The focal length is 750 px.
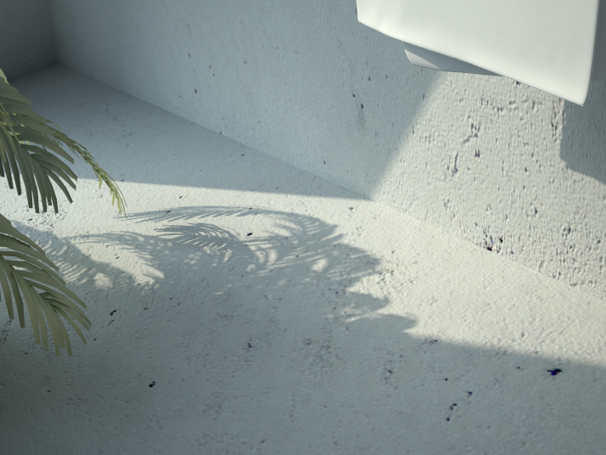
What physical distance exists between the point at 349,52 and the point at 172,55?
84 centimetres

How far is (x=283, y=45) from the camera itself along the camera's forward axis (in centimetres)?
171

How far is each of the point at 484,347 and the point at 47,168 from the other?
813mm

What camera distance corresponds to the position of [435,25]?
100 centimetres

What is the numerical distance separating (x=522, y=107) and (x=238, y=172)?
0.91m

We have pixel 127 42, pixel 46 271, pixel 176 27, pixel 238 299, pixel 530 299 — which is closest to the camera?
pixel 46 271

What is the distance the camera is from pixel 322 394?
4.00 ft

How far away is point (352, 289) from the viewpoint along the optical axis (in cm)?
144

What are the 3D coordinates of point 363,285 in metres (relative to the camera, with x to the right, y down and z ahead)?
(0.12, 0.11, 1.44)

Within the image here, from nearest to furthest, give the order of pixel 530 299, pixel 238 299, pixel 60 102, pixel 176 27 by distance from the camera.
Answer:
1. pixel 530 299
2. pixel 238 299
3. pixel 176 27
4. pixel 60 102

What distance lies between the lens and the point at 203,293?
1.53 metres

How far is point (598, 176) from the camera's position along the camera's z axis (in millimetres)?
1160

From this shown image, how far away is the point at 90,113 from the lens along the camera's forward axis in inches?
100.0

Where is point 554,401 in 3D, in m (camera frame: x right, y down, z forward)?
(0.38, 0.26, 1.11)

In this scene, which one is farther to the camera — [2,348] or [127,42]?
[127,42]

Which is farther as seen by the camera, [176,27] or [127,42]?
[127,42]

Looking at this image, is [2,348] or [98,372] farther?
[2,348]

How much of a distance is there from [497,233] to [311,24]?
0.59m

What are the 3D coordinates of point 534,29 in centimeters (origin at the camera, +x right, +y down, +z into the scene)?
(27, -23, 88)

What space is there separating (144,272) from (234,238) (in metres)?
0.21

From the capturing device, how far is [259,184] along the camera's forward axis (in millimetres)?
1881

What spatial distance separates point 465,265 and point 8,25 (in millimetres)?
2091

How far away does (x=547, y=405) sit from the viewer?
43.5 inches
